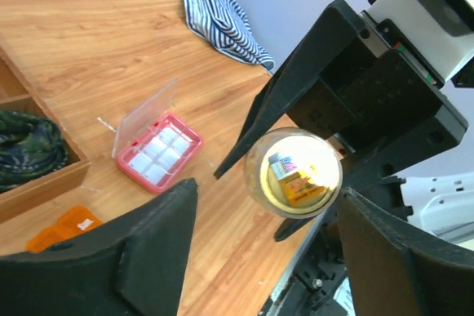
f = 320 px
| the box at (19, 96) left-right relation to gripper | Left. |
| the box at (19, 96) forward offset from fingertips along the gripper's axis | 14.3 cm. |
